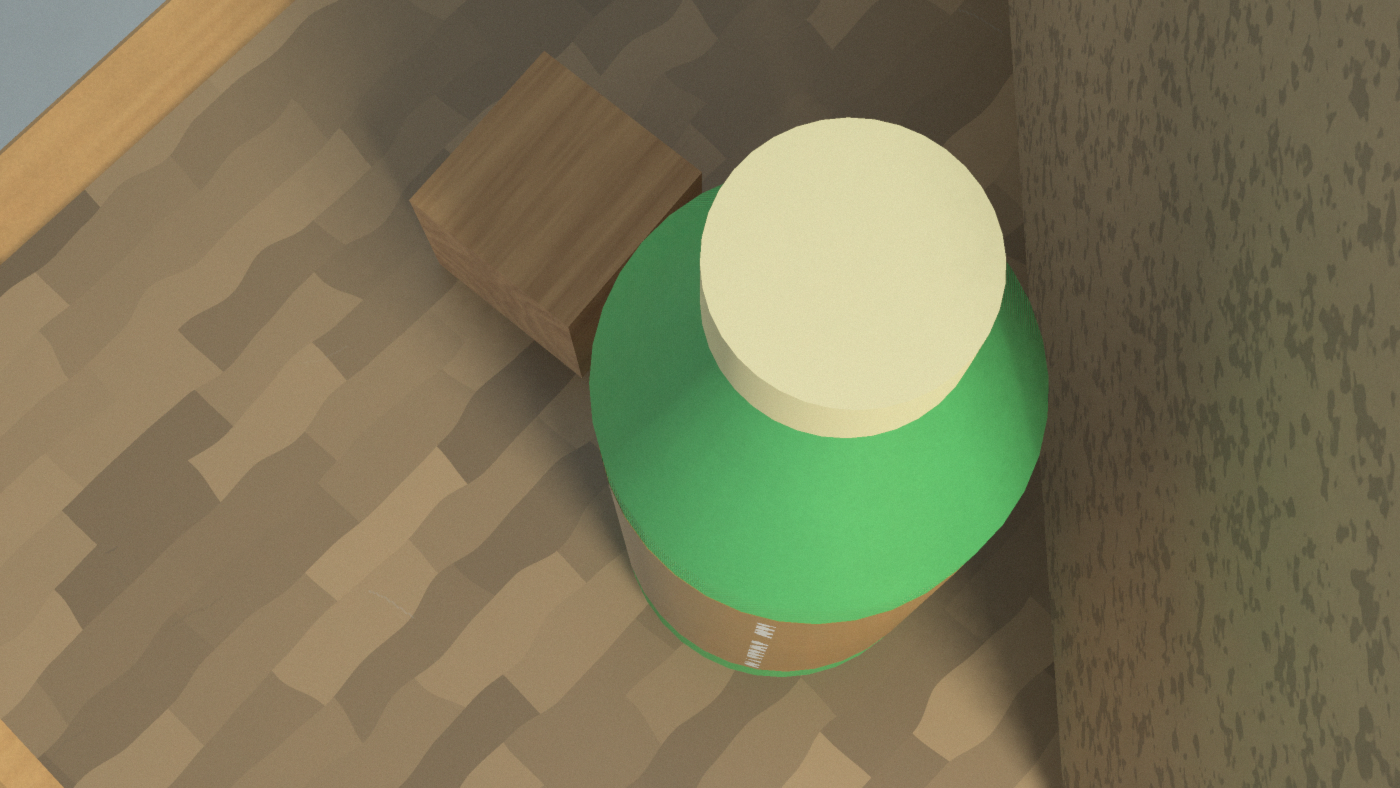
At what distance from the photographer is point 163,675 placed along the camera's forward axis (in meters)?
0.318

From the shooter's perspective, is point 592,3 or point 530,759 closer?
point 530,759

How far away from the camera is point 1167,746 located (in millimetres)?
243

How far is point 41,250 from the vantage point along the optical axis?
1.107ft

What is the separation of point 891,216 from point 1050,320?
15.3 cm

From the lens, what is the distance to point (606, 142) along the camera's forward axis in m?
0.304

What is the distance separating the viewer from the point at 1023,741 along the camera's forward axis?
0.316 meters

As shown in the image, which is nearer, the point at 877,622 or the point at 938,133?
the point at 877,622

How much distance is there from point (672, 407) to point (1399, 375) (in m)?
0.077

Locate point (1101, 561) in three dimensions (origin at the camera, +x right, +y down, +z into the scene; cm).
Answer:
(6.5, 2.7, 28.0)

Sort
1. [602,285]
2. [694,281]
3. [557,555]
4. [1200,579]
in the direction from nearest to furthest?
[694,281]
[1200,579]
[602,285]
[557,555]

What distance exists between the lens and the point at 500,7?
0.349m

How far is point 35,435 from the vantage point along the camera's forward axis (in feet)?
1.079

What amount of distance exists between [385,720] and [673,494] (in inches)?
5.29

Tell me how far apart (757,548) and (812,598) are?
0.037 feet

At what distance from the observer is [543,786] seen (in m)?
0.314

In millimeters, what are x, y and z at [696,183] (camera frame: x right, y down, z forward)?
(-1, -37, 305)
